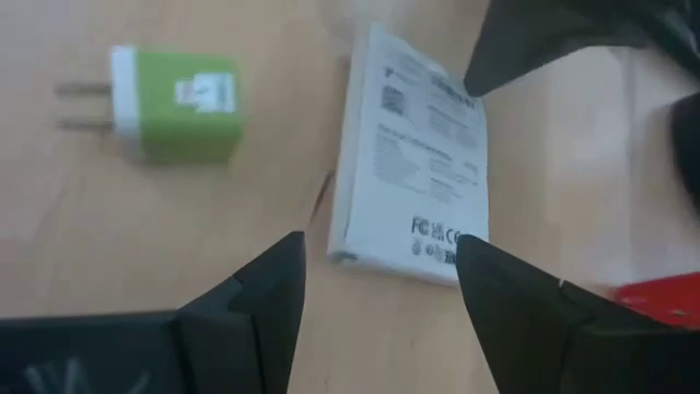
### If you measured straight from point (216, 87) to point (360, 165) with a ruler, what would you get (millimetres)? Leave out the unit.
67

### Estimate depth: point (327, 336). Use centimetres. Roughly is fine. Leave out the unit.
15

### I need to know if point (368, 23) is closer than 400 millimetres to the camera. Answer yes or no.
yes

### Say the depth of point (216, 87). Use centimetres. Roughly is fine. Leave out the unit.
12

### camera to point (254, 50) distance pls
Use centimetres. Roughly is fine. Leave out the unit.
16

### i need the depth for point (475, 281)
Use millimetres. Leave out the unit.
87

